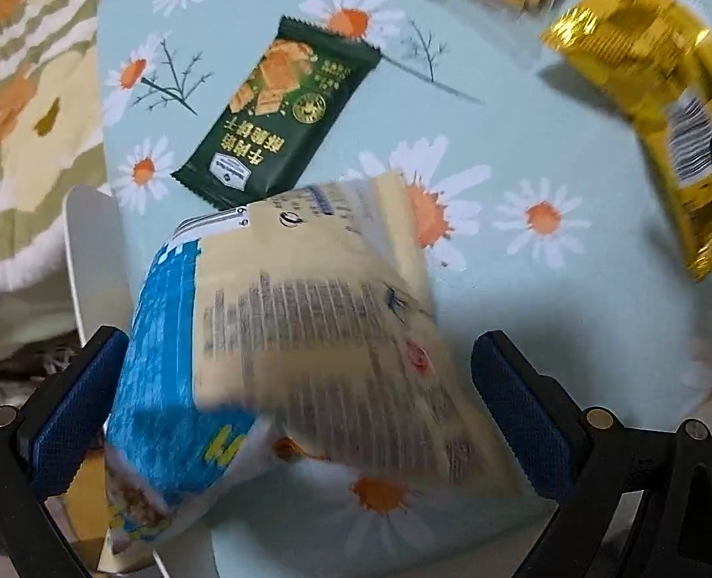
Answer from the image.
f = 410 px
Q1. Need depth of the spot at 66,227 from the camera.
A1. 132 mm.

Q2. Estimate how far from the lens the spot at 605,460 is.
A2. 63 mm.

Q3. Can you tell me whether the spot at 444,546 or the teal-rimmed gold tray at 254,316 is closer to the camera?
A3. Not in view.

Q4. Locate the blue-and-cream snack bag with one point.
A4. 304,360

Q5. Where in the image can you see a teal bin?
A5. Not visible.

